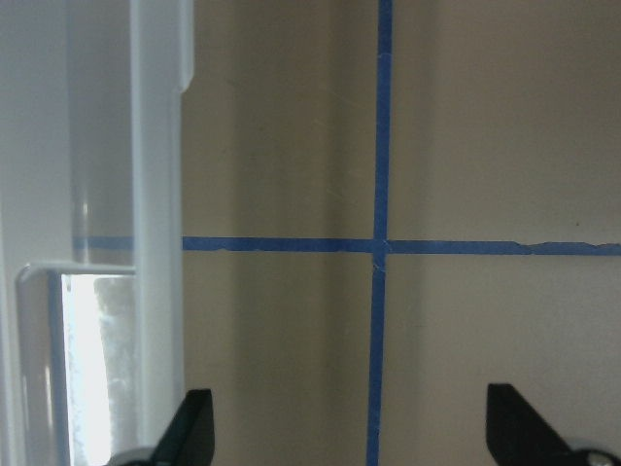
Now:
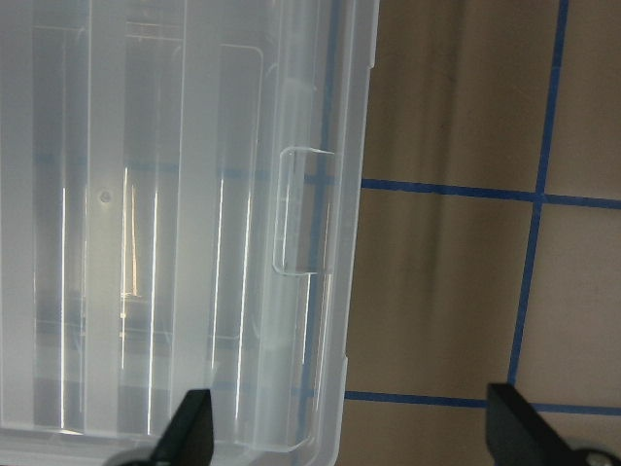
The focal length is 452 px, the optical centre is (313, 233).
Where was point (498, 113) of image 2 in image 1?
[305, 128]
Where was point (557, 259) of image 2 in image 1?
[415, 330]
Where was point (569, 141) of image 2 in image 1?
[414, 162]
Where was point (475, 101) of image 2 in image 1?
[270, 112]
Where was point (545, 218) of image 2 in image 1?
[392, 273]
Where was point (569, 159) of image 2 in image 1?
[417, 187]
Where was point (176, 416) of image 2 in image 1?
on the gripper
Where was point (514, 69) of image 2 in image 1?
[323, 62]
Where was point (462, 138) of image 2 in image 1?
[256, 168]
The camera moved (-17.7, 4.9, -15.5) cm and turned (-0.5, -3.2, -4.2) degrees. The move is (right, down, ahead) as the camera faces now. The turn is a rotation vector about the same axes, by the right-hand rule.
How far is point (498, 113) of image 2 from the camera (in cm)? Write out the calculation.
Match in image 1: (305, 128)
Lens distortion: small
With the camera's turn undone = (305, 128) rotated by (0.5, 3.2, 4.2) degrees = (338, 124)
Disparity in x = 338 - 498 = -160 px
Pixels from centre = 338 - 313 = 25 px
Depth = (focal length × move right - pixels from centre × move ahead) / disparity = (452 × (-17.7) - 25 × (-15.5)) / (-160) = (-8000.4 - (-387.5)) / (-160) = -7612.9 / (-160) = 47.6 cm
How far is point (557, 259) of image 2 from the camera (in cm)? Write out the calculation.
Match in image 1: (415, 330)
Lens distortion: small
With the camera's turn undone = (415, 330) rotated by (0.5, 3.2, 4.2) degrees = (434, 335)
Disparity in x = 434 - 557 = -123 px
Pixels from centre = 434 - 313 = 121 px
Depth = (focal length × move right - pixels from centre × move ahead) / disparity = (452 × (-17.7) - 121 × (-15.5)) / (-123) = (-8000.4 - (-1875.5)) / (-123) = -6124.9 / (-123) = 49.8 cm
